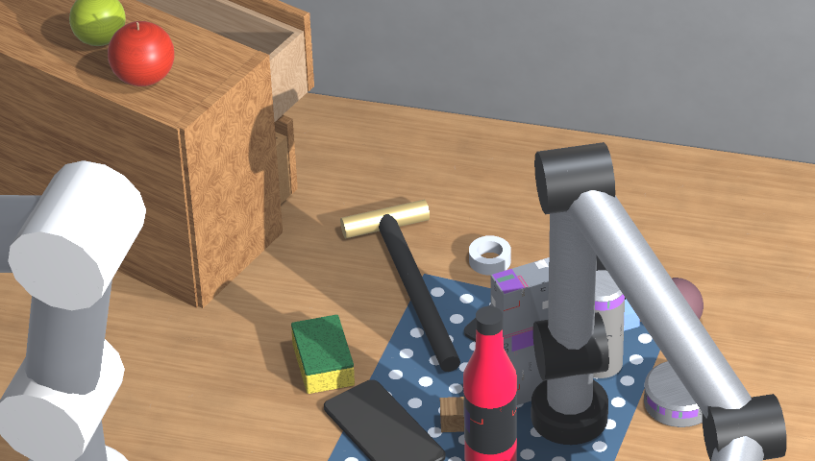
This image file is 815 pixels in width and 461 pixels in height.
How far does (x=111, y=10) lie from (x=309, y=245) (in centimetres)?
40.8

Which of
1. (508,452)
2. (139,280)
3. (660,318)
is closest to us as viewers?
(660,318)

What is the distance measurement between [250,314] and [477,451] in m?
0.393

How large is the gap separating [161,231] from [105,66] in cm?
21.3

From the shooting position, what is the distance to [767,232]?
353.6 centimetres

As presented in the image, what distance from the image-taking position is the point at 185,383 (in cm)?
336.4

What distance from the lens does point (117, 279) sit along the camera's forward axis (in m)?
3.504

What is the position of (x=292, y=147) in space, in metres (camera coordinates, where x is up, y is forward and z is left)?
(0.105, 3.547, 0.145)

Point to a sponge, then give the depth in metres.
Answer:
(322, 353), 3.342 metres

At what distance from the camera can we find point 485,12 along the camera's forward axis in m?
3.650

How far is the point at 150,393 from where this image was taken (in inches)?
132.02

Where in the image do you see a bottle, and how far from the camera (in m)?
(489,394), 3.142 m

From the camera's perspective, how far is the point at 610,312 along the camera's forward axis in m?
3.275

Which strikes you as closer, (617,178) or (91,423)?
(91,423)

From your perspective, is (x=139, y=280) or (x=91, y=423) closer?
(x=91, y=423)

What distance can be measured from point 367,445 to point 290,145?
0.461 meters

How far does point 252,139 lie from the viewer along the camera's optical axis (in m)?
3.411

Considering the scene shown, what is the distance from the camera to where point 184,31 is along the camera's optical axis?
11.189 ft

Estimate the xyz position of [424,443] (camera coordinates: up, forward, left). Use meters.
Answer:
(-0.247, 3.268, -0.020)
